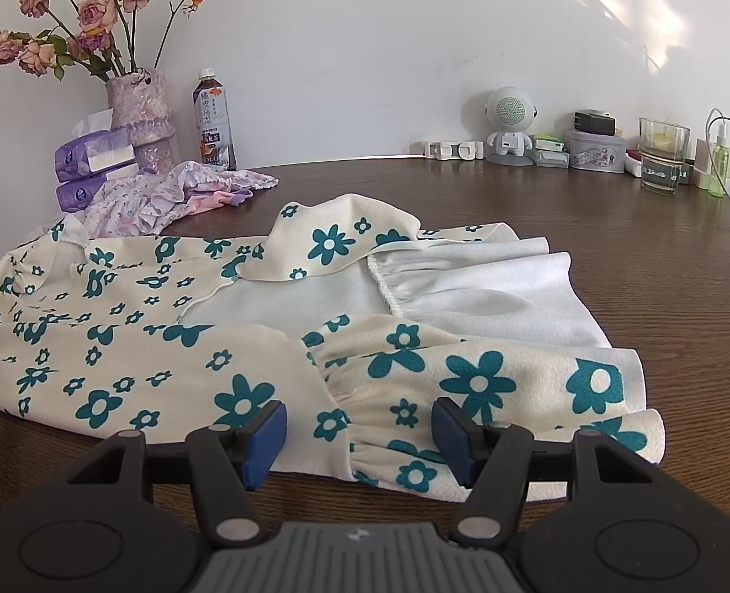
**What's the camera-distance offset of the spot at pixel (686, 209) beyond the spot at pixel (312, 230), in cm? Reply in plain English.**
About 13.1 centimetres further away.

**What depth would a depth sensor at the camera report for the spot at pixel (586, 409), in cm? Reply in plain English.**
That's 14.4 centimetres.

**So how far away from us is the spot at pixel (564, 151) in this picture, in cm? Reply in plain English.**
The spot at pixel (564, 151) sits about 60.3 centimetres away.

